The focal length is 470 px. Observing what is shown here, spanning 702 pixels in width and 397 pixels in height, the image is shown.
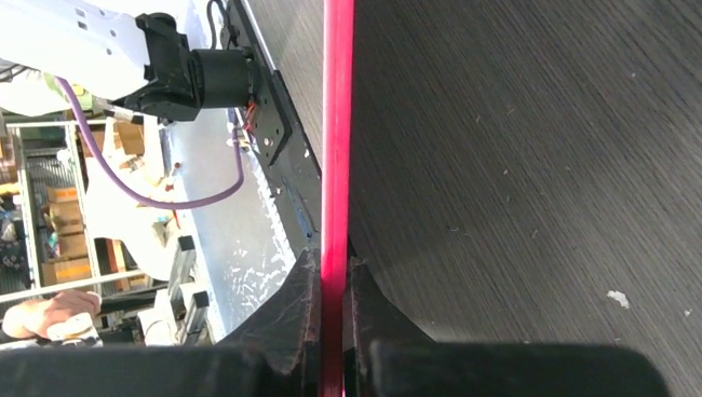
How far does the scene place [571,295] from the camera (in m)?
0.231

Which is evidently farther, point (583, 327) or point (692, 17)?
point (583, 327)

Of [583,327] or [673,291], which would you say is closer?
[673,291]

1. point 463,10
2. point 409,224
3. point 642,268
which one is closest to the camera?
point 642,268

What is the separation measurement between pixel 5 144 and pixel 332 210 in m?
4.776

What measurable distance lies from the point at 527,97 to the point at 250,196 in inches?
16.43

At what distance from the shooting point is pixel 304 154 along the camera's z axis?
455 millimetres

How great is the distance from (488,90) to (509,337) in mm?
140

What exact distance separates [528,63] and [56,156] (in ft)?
15.254

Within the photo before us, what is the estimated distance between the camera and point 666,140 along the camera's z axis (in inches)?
7.34

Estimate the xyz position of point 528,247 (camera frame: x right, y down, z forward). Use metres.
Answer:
(0.094, 0.026, 0.249)

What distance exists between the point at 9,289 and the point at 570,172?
430.8 centimetres

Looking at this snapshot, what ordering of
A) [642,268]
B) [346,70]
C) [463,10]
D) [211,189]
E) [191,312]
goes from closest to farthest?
[346,70], [642,268], [463,10], [211,189], [191,312]

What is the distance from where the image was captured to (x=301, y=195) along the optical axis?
0.470 metres

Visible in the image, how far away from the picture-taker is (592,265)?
0.219 meters

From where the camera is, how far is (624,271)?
207 mm

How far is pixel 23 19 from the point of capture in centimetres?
30.9

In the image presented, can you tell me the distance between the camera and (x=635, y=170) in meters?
0.198

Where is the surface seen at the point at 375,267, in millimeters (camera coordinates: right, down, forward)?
(19, 55, 375)

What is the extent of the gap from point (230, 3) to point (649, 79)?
47.2 cm

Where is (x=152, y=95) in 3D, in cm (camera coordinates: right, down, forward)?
(-18.4, -9.6, 43.3)

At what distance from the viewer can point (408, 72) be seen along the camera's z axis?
1.018 ft

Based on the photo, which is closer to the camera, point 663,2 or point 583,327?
point 663,2
